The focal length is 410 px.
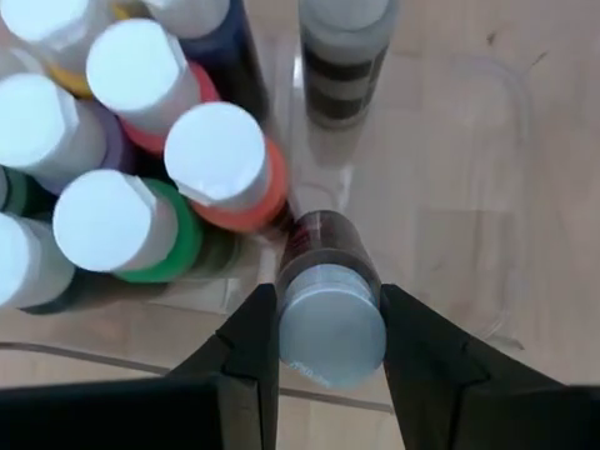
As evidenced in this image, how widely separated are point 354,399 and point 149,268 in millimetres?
124

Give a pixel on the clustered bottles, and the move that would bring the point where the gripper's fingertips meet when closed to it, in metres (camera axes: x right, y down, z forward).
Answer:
[115, 150], offset (-0.063, -0.042, 0.010)

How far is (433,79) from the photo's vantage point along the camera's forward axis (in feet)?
0.686

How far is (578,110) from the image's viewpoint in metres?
0.202

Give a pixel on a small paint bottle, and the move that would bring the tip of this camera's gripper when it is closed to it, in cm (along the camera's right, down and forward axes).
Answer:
[325,313], offset (-0.3, -0.1, -2.3)

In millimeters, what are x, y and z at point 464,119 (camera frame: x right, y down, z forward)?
(83, -53, 206)

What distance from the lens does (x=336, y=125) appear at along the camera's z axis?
0.657 feet

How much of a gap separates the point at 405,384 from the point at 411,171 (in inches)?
5.60

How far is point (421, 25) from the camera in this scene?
0.213 metres

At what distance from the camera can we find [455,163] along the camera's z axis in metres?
0.203

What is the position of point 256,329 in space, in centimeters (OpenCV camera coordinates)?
(-0.8, 2.0, 7.8)

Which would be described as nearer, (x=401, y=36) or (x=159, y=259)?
(x=159, y=259)

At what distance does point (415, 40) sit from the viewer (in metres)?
0.212

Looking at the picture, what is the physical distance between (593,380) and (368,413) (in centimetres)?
10.5

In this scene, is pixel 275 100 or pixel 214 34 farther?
pixel 275 100

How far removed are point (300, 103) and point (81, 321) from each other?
0.524 ft

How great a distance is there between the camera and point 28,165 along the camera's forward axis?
10.6 cm

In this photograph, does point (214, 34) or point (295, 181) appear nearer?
point (214, 34)

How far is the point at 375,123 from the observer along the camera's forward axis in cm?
20.8
